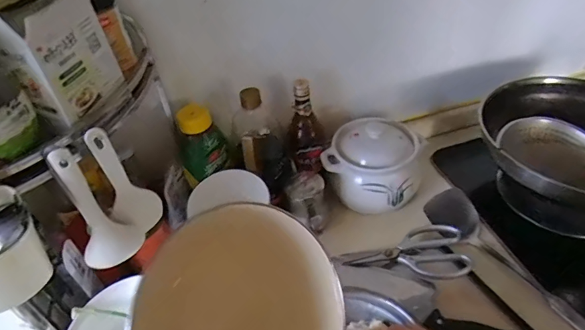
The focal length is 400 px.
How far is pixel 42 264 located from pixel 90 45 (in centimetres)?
26.4

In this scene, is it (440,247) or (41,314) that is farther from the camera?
(440,247)

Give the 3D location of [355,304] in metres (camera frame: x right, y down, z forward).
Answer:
(0.090, 0.199, 0.582)

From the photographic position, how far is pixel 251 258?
421 millimetres

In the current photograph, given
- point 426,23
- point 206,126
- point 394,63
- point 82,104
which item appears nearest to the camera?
point 82,104

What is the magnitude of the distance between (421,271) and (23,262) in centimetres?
54.7

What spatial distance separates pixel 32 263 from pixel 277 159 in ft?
1.31

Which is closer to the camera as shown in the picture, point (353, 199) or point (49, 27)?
point (49, 27)

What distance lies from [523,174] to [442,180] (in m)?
0.22

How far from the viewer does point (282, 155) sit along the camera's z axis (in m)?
0.74

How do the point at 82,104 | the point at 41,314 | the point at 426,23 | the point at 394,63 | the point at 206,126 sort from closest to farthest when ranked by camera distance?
the point at 82,104
the point at 41,314
the point at 206,126
the point at 426,23
the point at 394,63

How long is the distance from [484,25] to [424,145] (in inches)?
37.49

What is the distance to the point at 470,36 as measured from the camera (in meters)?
1.53

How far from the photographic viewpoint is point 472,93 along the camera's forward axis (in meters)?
0.96

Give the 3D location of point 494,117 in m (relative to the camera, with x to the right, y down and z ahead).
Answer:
(0.426, -0.101, 0.852)

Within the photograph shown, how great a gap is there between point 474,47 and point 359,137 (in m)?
1.11

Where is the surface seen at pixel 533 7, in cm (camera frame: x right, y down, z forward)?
(82.3, -53.8, 138.1)

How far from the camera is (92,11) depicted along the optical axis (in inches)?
18.64

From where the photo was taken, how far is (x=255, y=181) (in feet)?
2.29

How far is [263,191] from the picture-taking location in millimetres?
688

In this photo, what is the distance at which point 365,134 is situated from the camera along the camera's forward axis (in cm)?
73.5

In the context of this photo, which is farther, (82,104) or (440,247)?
(440,247)

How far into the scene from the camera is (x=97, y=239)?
49.1 cm
